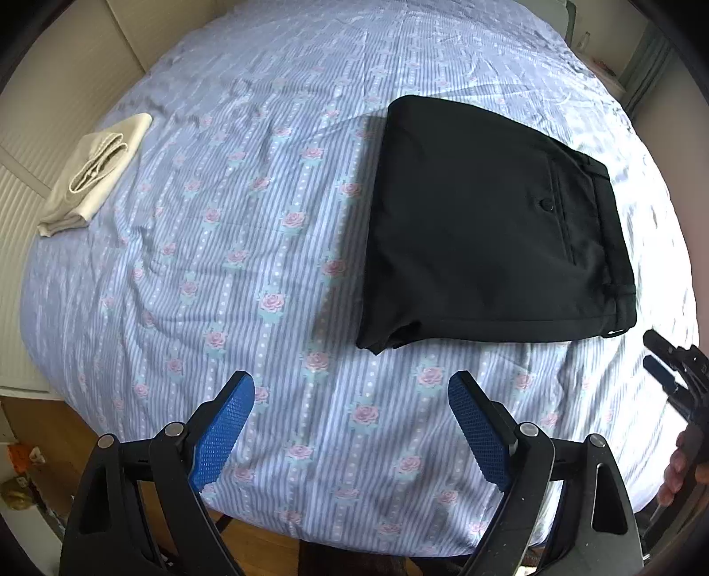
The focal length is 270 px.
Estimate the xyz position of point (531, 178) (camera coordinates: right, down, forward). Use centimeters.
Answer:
(20.4, -13.9, 23.9)

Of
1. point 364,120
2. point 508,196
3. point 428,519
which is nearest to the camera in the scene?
point 428,519

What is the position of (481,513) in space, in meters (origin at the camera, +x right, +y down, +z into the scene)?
(0.133, 0.219, 0.193)

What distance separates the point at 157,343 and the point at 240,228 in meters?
0.159

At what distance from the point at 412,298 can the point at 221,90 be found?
0.477 m

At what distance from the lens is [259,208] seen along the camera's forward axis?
0.873 feet

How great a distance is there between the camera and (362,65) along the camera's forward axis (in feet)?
1.069

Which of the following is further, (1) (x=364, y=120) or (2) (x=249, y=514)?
(1) (x=364, y=120)

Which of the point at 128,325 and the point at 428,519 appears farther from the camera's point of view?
the point at 128,325

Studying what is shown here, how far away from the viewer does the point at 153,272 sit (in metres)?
0.263

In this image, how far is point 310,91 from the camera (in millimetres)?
311

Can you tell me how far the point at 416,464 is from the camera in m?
0.210

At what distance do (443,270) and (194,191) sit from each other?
0.983ft

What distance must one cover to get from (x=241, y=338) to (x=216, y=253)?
0.315 ft

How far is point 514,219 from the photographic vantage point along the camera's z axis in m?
0.235

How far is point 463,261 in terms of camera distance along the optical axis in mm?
226

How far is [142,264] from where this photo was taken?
0.266 m

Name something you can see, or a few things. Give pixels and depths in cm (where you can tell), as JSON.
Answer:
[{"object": "black pants", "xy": [487, 230], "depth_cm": 23.3}, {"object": "bed", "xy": [221, 266], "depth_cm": 25.6}, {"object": "folded beige garment", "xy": [97, 173]}]
